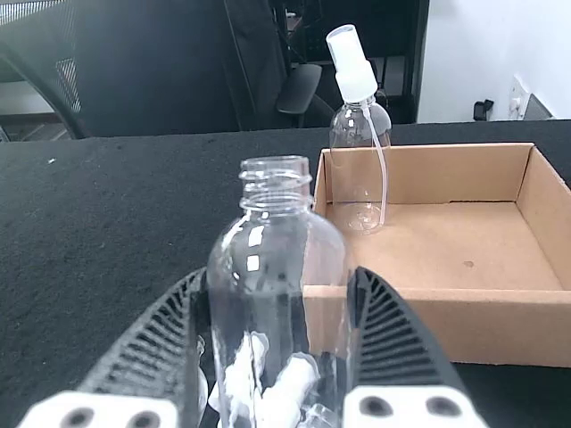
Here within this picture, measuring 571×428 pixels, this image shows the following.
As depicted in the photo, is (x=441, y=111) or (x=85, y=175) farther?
(x=441, y=111)

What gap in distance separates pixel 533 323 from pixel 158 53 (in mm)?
716

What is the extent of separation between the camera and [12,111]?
2.25m

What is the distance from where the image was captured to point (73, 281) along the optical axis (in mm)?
331

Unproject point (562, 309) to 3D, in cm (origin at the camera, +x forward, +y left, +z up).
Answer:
(19.0, -13.2, -4.7)

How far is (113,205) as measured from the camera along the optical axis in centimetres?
41.8

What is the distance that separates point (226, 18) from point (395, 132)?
1.310 feet

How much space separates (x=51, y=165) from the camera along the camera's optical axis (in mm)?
517

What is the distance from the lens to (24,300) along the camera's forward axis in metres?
0.32

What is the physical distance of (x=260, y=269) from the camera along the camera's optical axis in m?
0.11

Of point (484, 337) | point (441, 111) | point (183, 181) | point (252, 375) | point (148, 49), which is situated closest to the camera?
point (252, 375)

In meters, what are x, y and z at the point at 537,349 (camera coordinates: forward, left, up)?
(0.212, -0.134, -0.073)

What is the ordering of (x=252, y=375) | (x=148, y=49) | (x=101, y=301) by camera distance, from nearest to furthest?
(x=252, y=375) → (x=101, y=301) → (x=148, y=49)

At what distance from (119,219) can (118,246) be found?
4.3 centimetres

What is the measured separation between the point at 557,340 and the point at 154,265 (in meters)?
0.28

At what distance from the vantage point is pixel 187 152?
48.5 cm

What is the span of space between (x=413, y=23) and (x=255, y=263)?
1.73 m

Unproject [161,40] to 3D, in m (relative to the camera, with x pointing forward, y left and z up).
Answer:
(0.712, 0.209, 0.297)

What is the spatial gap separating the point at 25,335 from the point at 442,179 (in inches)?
13.24

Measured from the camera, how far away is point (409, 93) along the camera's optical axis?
5.546ft

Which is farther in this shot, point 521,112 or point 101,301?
point 521,112

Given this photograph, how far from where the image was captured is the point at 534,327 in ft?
0.66
